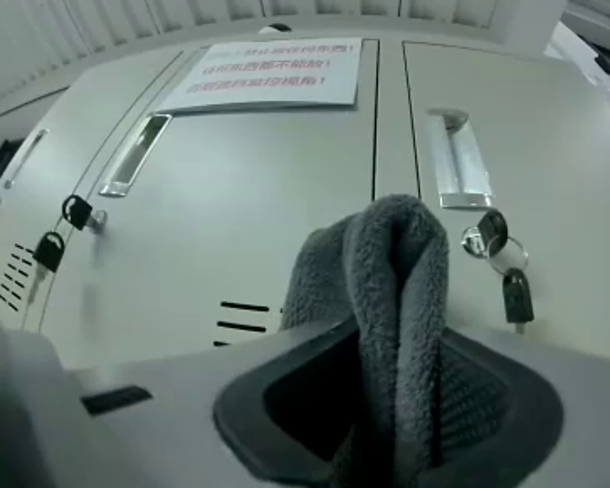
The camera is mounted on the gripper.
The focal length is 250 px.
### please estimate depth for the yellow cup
no yellow cup in this image

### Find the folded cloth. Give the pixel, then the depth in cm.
x=390, y=273, 8.7 cm

